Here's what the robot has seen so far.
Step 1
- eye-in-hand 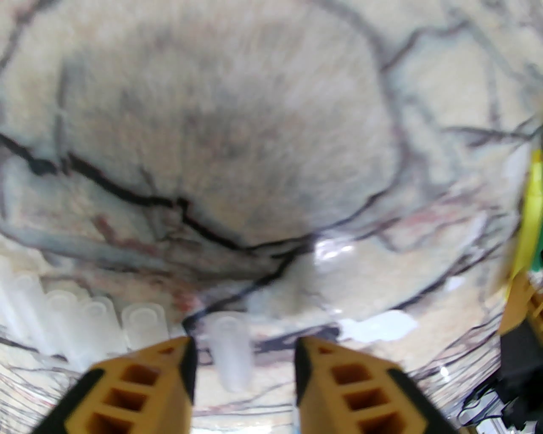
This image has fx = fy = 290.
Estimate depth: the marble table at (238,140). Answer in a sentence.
The marble table at (238,140) lies at roughly 7.6 centimeters from the camera.
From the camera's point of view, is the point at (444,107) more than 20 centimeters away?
No
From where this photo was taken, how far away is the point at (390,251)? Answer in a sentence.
The point at (390,251) appears at a camera distance of 9.6 centimeters.
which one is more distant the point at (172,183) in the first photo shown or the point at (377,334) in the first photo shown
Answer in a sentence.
Of the point at (172,183) in the first photo shown and the point at (377,334) in the first photo shown, the more distant from the viewpoint is the point at (377,334) in the first photo shown.
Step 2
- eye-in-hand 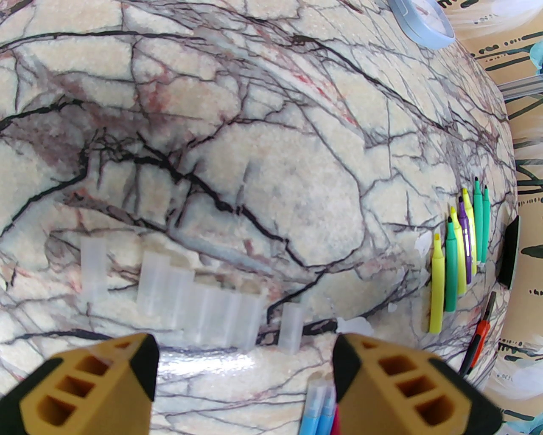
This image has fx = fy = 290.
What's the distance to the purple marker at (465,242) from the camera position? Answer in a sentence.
Looking through the camera, the purple marker at (465,242) is about 26.3 centimeters away.
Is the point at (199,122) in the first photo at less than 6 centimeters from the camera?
No
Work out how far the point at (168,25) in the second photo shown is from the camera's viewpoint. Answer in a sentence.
The z-distance from the camera to the point at (168,25) in the second photo shown is 16.0 centimeters.
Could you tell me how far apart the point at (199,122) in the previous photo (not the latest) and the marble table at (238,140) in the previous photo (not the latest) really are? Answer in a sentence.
The distance from the point at (199,122) in the previous photo (not the latest) to the marble table at (238,140) in the previous photo (not the latest) is 1.2 centimeters.
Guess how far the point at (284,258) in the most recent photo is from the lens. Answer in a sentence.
The distance from the camera to the point at (284,258) in the most recent photo is 18.6 centimeters.
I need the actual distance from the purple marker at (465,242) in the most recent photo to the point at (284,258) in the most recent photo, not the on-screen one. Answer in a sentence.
Measured in 3D, the distance from the purple marker at (465,242) in the most recent photo to the point at (284,258) in the most recent photo is 25.8 centimeters.
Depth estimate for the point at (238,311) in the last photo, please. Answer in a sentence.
The distance from the camera to the point at (238,311) in the last photo is 17.4 centimeters.
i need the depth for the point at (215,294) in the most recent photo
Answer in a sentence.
In camera coordinates, the point at (215,294) in the most recent photo has a depth of 16.9 centimeters.
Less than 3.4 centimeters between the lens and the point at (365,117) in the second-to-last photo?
No
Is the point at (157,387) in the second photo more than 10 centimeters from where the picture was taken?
Yes
